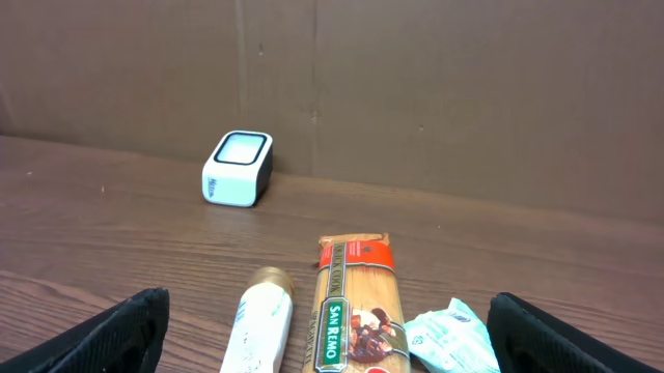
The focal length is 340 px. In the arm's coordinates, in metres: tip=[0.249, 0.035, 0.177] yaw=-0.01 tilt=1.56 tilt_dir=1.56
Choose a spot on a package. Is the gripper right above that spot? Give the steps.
Package: at (356, 336)
Where the gripper would land: below the image
Offset right in the image: about 0.029 m
Offset up in the image: about 0.119 m
Image right, in the arm's axes = (cos(yaw), sin(yaw)) = (cos(-0.01), sin(-0.01)) = (1.000, -0.010)
Image up, in the arm's axes = (-sin(yaw), cos(yaw)) = (0.010, 1.000)
Move = offset right * image right + offset up * image up = 0.029 * (1.000, -0.010) + 0.119 * (0.010, 1.000) = (0.030, 0.119) m
Target = tip + move = (0.249, 0.035) + (0.030, 0.119) = (0.279, 0.154) m
Length of the move = sqrt(0.030^2 + 0.119^2) = 0.123 m
Lined up (within 0.02 m)? 0.123 >= 0.02, so no
